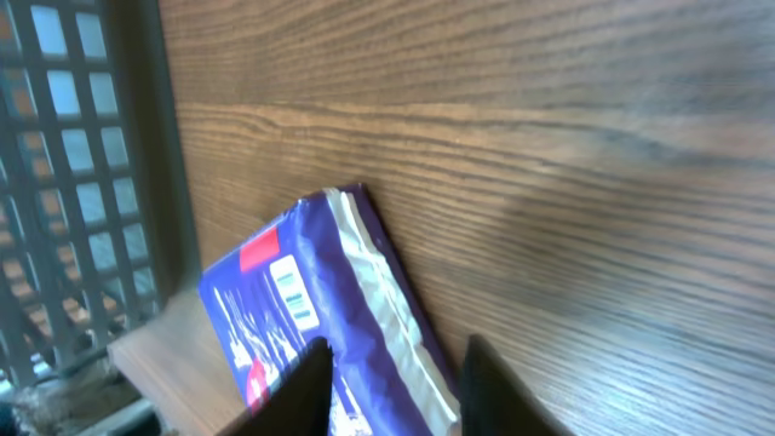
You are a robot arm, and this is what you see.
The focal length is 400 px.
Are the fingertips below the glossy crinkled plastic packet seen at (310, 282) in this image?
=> yes
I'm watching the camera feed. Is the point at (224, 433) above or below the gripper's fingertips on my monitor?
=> below
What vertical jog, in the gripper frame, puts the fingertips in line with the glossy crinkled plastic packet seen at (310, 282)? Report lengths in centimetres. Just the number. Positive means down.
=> 2.7
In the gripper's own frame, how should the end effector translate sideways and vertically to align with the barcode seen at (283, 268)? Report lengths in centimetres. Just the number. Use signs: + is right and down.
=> (-4.6, 2.5)
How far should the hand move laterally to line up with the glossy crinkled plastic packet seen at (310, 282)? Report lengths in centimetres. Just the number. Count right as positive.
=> -3.3
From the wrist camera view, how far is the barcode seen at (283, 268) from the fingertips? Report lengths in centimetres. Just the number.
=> 9.4
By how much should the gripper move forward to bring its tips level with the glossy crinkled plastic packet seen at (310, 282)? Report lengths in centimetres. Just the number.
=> 6.9
